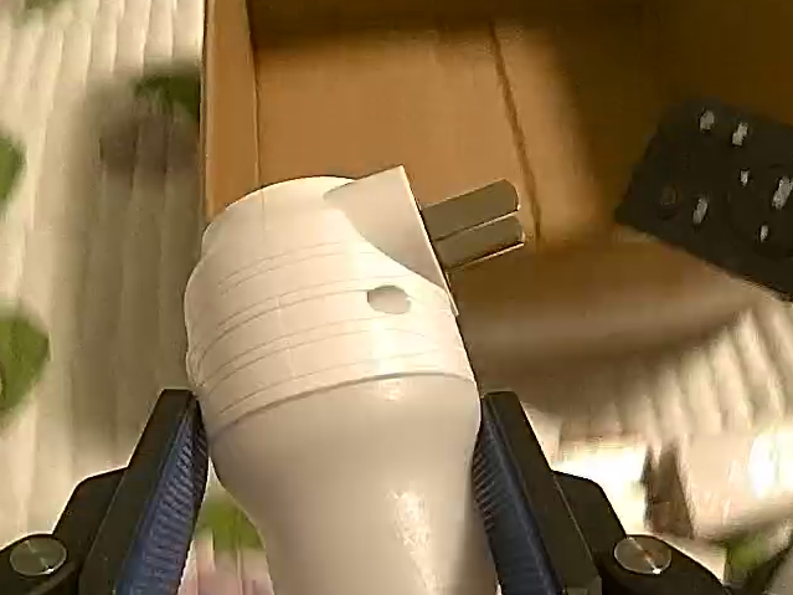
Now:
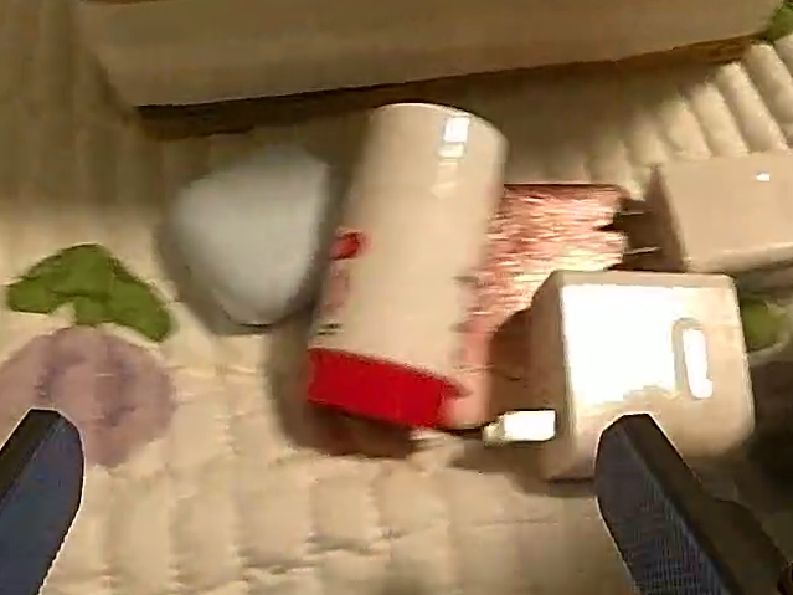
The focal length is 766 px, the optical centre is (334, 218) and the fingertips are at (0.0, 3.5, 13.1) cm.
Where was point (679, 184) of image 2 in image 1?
[692, 453]
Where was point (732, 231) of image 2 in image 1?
[730, 498]
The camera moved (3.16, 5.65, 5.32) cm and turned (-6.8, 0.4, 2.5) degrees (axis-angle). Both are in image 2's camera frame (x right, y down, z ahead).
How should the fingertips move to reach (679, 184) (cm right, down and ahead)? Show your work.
In image 1: (692, 453)
Lens distortion: too large to triangulate
Depth ≈ 20.1 cm
Right of the camera ≈ 9.8 cm
Down from the camera ≈ -1.0 cm
Offset = (right, down, depth) - fingertips = (9.8, -1.0, 20.1) - (0.0, 3.5, 13.1) = (9.8, -4.5, 7.0) cm
Between the fingers? no
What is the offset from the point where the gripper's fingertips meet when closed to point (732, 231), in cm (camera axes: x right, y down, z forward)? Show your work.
In image 1: (730, 498)
Lens distortion: too large to triangulate
Depth ≈ 19.3 cm
Right of the camera ≈ 11.1 cm
Down from the camera ≈ 0.4 cm
Offset = (right, down, depth) - fingertips = (11.1, 0.4, 19.3) - (0.0, 3.5, 13.1) = (11.1, -3.1, 6.2) cm
Between the fingers? no
